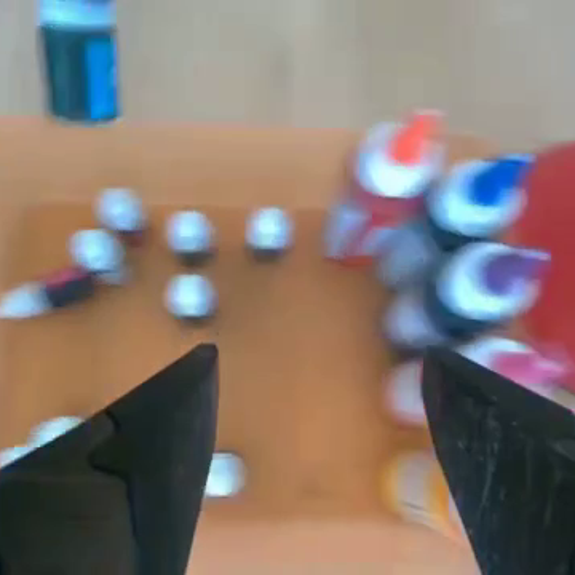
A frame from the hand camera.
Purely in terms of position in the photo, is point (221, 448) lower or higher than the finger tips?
lower
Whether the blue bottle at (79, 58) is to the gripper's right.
nope
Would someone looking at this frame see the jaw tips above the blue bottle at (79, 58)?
nope
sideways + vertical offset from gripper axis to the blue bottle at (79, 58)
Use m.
left 0.057, then up 0.064
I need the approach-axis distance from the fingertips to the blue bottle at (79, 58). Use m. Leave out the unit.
0.043
